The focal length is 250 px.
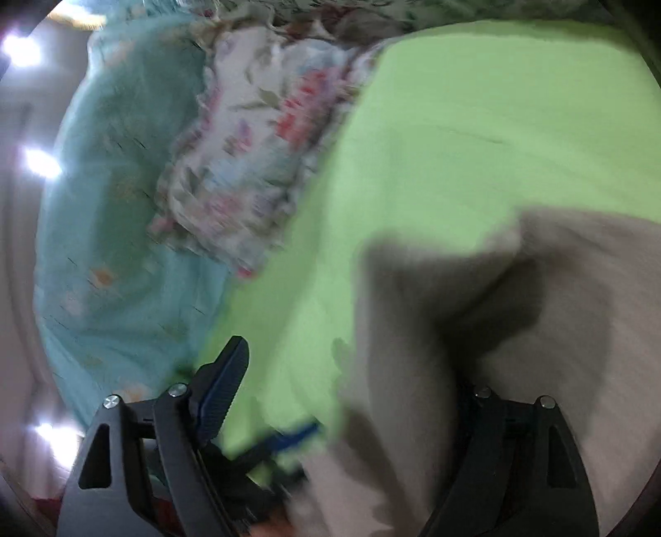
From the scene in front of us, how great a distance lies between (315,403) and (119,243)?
426mm

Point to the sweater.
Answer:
(537, 330)

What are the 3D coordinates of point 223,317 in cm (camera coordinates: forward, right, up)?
(51.1, -22.9, -9.1)

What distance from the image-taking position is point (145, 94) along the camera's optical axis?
240 mm

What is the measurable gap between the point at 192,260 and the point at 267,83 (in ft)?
1.201

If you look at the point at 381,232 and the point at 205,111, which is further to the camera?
the point at 205,111

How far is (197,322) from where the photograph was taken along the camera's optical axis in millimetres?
507

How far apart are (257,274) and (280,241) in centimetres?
8.7

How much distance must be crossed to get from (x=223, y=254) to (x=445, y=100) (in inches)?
17.53

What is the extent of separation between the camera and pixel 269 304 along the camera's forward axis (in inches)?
13.50

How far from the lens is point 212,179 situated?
0.329m

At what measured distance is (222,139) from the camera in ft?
0.957

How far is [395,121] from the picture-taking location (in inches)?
6.20

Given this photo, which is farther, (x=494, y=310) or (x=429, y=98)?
(x=429, y=98)

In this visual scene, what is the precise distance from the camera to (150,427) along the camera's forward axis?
0.060m

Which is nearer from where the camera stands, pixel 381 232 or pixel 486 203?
pixel 486 203

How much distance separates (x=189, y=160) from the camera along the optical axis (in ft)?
1.074

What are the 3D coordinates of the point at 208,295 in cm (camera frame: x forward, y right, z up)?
(49.6, -25.8, -4.5)

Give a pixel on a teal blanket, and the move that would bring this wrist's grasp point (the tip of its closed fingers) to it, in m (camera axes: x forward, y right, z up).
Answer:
(115, 215), offset (0.187, -0.369, 0.138)
